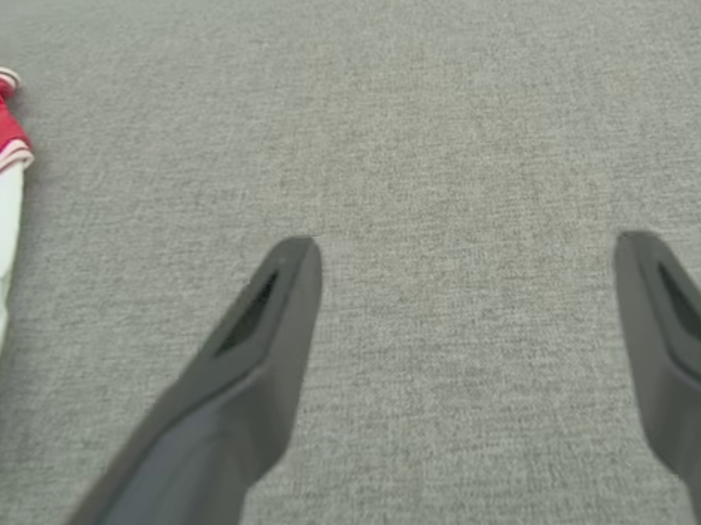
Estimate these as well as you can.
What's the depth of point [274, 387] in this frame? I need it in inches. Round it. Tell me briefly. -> The distance from the camera to point [274, 387] is 3 inches.
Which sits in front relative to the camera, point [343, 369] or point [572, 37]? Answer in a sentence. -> Comparing point [343, 369] with point [572, 37], the nearer to the camera is point [343, 369].
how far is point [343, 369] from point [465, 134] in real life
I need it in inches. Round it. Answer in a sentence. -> The direct distance between point [465, 134] and point [343, 369] works out to 4 inches.
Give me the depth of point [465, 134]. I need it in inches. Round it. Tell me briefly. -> The photo places point [465, 134] at a depth of 10 inches.
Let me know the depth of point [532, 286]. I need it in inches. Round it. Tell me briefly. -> The camera sees point [532, 286] at a depth of 8 inches.
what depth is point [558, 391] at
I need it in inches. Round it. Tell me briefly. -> The z-distance from the camera to point [558, 391] is 7 inches.
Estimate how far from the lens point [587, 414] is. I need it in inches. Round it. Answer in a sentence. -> Relative to the camera, point [587, 414] sits at a depth of 7 inches.
